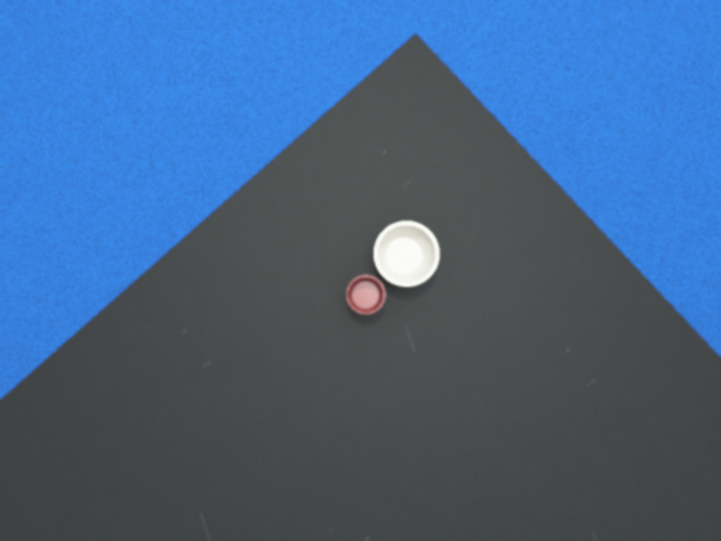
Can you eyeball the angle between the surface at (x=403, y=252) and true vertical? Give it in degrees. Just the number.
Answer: 90
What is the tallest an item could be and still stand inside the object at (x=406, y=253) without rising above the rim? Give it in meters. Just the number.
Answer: 0.035
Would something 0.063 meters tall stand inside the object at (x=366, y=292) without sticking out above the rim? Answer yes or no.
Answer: no
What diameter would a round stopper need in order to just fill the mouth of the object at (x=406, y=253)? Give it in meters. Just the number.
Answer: 0.076
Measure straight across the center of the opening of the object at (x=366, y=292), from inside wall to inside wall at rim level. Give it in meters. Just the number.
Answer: 0.047
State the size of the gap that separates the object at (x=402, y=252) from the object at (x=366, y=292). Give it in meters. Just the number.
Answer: 0.008
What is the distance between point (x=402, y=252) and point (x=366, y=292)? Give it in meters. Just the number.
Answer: 0.072
